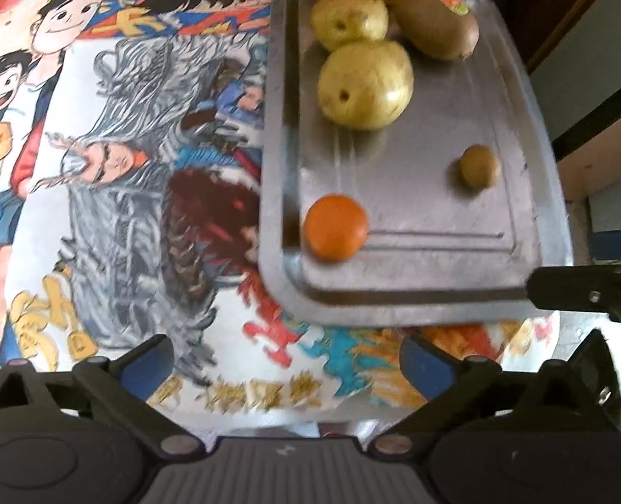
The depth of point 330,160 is 21.1 centimeters.
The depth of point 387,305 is 18.3 centimeters.
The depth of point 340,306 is 18.0 centimeters.
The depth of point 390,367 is 18.4 centimeters.
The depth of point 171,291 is 17.2 centimeters.
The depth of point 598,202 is 88.5 centimeters.
